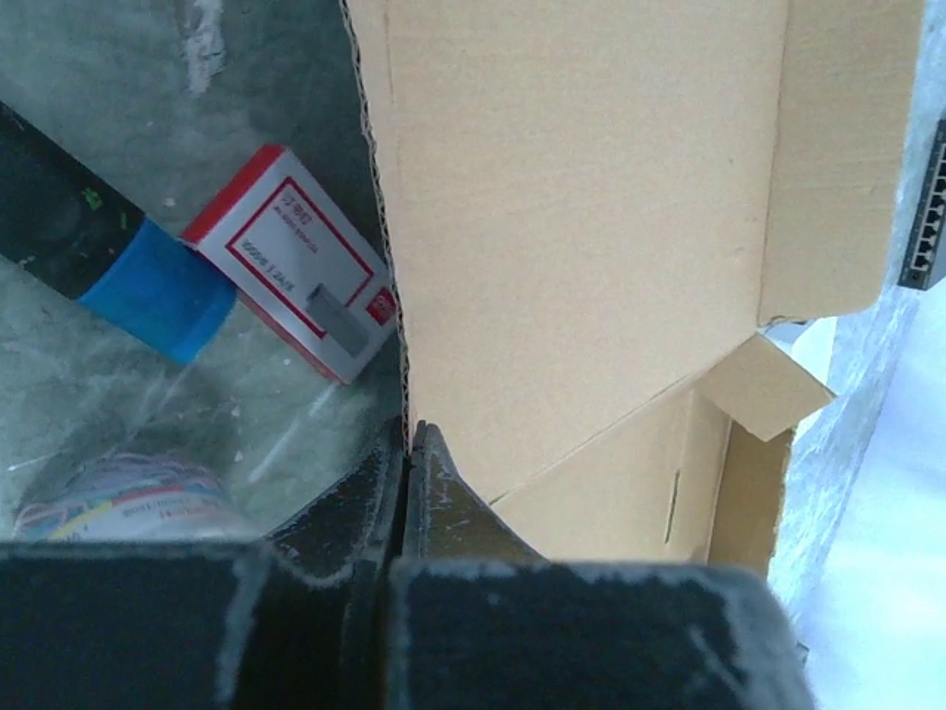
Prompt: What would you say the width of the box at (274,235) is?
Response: 1.5 inches.

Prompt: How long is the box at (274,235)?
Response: 2.7 inches.

